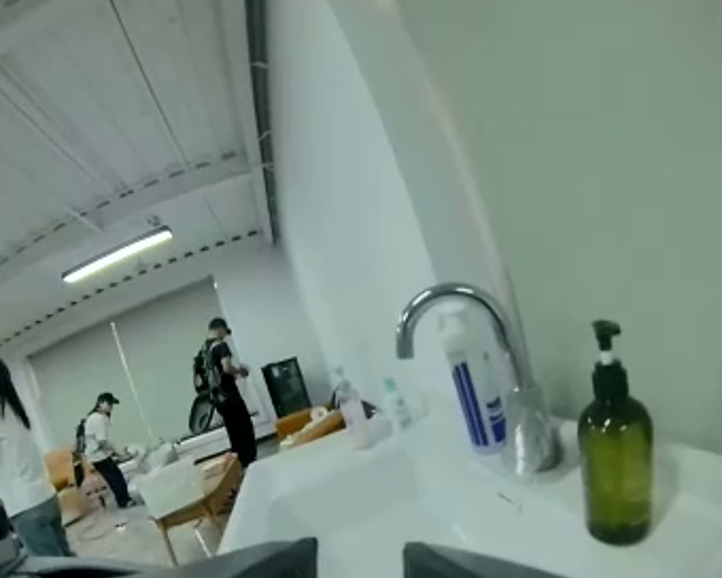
How far away does the point at (204, 228) sit from the point where this was shot?
Approximately 3.92 meters
quick check: the point at (529, 230) or the point at (156, 256) closer to cam?
The point at (529, 230)
Which sits in front relative to the camera, the point at (139, 434) or the point at (589, 360)?
The point at (589, 360)
